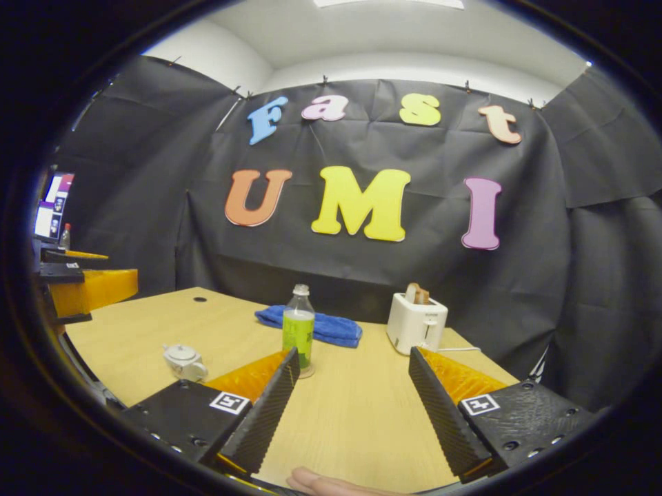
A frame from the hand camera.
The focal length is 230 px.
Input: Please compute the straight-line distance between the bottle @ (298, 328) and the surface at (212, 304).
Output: 55.8 cm
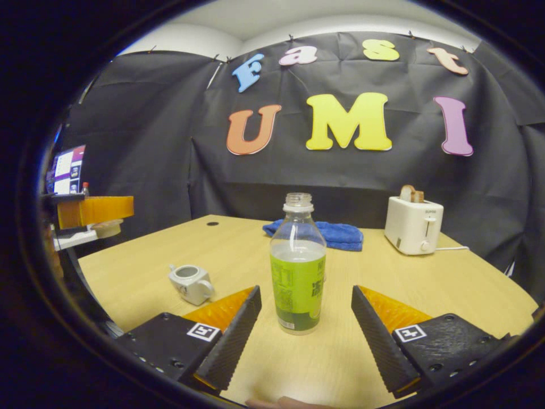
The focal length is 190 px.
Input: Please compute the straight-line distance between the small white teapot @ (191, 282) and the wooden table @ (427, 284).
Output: 43.5 cm
